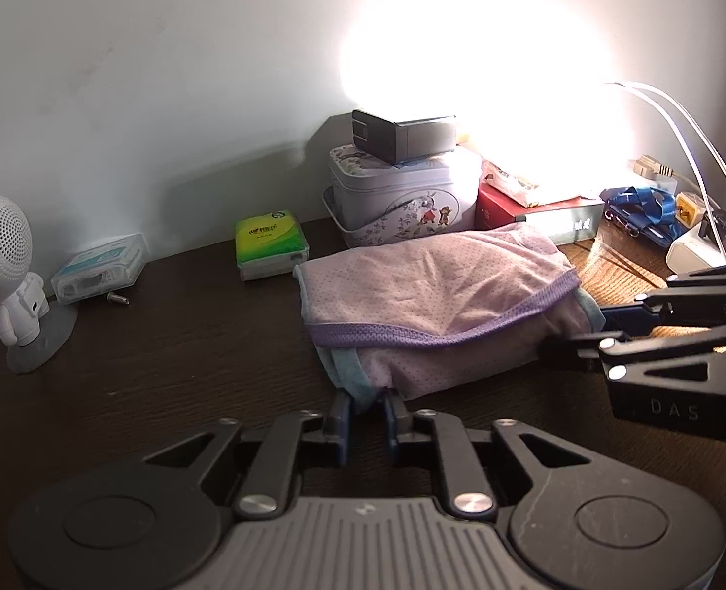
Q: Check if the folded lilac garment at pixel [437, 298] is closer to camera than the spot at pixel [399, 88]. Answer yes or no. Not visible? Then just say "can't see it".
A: yes
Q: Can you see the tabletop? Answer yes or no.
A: yes
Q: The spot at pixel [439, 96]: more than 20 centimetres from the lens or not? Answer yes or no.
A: yes
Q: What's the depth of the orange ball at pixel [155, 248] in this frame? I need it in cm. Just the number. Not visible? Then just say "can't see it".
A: can't see it
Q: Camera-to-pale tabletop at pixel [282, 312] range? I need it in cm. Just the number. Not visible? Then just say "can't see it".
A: can't see it
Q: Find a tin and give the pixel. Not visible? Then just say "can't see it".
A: [402, 200]
